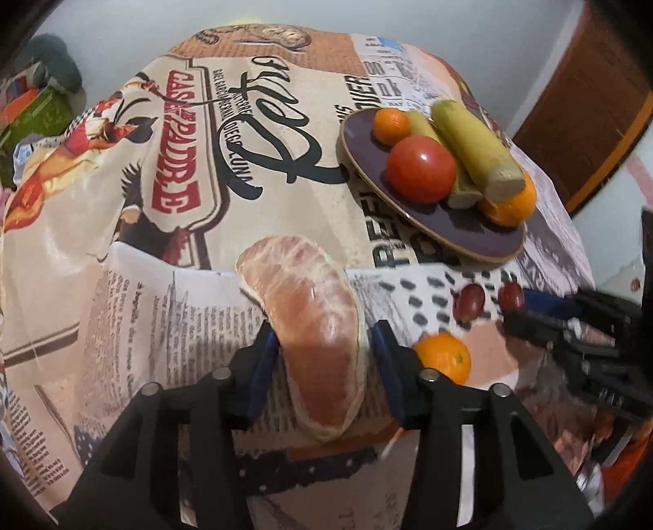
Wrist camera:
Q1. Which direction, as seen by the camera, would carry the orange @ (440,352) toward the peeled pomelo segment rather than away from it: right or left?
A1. left

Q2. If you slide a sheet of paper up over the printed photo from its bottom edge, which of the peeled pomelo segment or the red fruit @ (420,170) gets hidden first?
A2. the peeled pomelo segment

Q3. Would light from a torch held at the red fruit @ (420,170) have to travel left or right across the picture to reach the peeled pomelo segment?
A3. left

